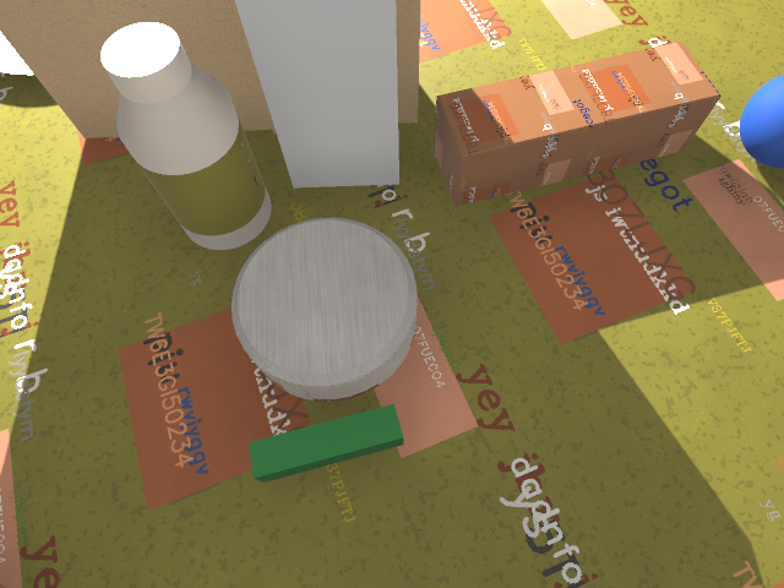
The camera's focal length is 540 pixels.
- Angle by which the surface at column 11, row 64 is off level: 22 deg
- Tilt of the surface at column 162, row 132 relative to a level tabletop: 61 deg
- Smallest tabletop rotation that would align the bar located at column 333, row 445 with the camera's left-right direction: 15 deg
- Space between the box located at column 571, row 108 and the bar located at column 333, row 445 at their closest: 120 millimeters
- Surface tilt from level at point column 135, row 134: 61 deg
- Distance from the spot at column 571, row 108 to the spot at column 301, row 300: 167 millimeters
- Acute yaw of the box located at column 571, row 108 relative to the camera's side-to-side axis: 15 deg
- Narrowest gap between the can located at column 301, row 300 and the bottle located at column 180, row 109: 25 millimeters
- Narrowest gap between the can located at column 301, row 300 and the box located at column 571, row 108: 52 millimeters
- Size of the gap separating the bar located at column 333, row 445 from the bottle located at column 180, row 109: 110 millimeters
